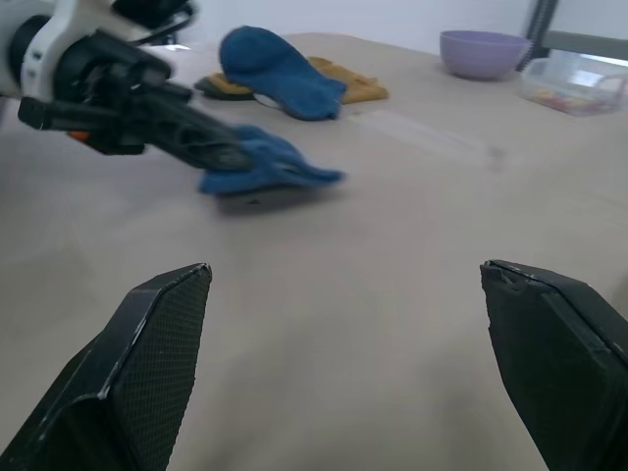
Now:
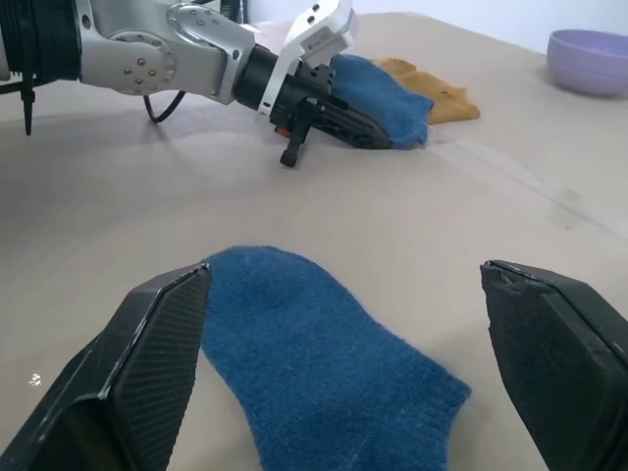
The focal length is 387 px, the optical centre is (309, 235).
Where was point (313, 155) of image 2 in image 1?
hidden
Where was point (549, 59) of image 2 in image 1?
[443, 54]
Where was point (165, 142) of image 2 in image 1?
hidden
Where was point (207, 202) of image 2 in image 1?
[152, 165]
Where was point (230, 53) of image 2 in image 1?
moved
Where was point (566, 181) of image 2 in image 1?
[460, 132]
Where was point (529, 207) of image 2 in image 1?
[430, 150]
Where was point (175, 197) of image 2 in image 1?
[121, 164]
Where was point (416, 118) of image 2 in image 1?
[330, 97]
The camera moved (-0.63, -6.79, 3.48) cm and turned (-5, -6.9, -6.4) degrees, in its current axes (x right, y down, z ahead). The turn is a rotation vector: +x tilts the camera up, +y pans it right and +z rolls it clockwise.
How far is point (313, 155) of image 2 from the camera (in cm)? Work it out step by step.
Match in image 1: hidden, so can't triangulate
Depth by eye: about 32.4 cm
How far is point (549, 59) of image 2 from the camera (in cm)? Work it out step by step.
Match in image 1: (443, 54)
Lens distortion: small
Corrected for the turn = (443, 54) rotated by (5, 6.9, 6.4) degrees = (529, 20)
Parallax in y = 20 - 59 = -39 px
Pixels from centre = 20 - 235 = -215 px
Depth = (focal length * move down - pixels from centre * move ahead) / parallax = (387 * (-6.79) - (-215) * 3.48) / (-39) = (-2627.73 - (-748.2)) / (-39) = -1879.53 / (-39) = 48.2 cm
